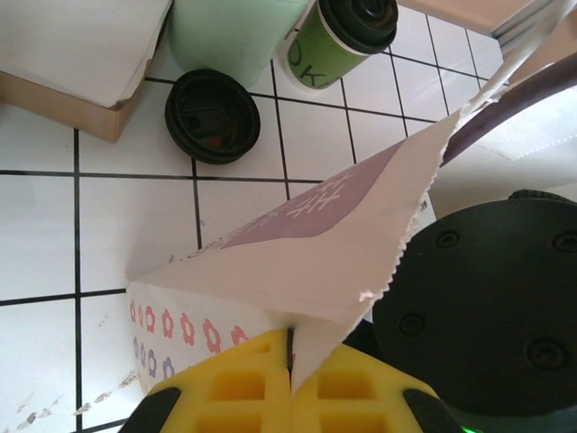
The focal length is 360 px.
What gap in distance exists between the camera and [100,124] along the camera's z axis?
11.39 inches

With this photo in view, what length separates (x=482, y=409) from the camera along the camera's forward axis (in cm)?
6.8

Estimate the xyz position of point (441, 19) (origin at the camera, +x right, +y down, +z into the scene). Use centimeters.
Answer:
(26.5, -34.1, 60.5)

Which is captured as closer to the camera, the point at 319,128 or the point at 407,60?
the point at 319,128

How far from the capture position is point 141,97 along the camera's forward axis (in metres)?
0.337

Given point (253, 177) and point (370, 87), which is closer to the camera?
point (253, 177)

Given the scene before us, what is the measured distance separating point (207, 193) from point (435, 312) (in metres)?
0.288

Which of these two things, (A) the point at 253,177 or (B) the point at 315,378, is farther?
(A) the point at 253,177

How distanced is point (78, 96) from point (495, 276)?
0.289 meters

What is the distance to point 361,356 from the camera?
0.249ft

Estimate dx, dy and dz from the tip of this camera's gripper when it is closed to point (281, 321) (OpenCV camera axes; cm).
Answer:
(-0.3, -0.9, -0.6)

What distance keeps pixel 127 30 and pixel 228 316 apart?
292 millimetres

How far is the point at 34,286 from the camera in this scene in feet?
0.881

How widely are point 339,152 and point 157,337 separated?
12.02 inches

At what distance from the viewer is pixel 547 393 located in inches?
2.52

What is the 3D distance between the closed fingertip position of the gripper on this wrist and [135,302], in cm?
19.6

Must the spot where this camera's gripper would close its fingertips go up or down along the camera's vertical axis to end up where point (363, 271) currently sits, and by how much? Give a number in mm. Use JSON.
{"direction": "up", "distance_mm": 23}

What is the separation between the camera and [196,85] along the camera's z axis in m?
0.333

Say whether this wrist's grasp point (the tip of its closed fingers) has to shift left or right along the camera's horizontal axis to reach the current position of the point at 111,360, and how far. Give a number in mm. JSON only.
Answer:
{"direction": "left", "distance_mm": 140}

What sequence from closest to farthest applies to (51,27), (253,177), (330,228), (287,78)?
(330,228) < (51,27) < (253,177) < (287,78)

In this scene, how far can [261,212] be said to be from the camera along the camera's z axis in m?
0.368

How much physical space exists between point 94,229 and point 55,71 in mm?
123

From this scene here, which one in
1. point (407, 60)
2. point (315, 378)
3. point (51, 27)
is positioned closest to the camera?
point (315, 378)

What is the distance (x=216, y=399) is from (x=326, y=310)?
27 millimetres

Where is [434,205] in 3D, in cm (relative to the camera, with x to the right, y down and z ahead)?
(20.5, -1.8, 49.5)

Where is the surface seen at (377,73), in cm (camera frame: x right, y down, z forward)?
(12.7, -20.3, 49.7)

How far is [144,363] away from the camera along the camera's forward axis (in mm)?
251
